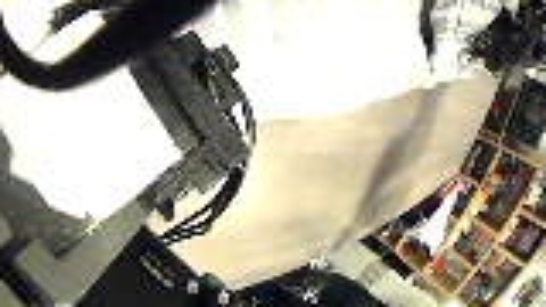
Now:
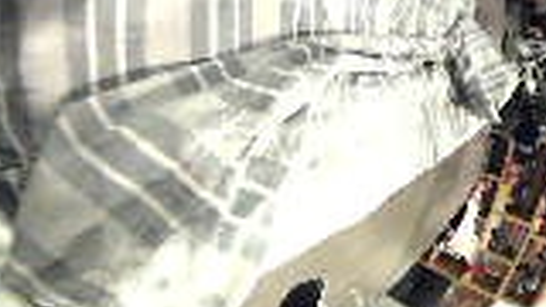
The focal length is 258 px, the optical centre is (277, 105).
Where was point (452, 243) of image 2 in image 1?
[421, 231]
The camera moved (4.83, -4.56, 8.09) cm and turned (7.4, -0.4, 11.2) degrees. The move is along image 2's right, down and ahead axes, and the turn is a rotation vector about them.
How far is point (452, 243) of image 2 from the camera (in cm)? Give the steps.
Match in image 1: (421, 231)
Lens distortion: too large to triangulate
Estimated depth ≈ 130.7 cm
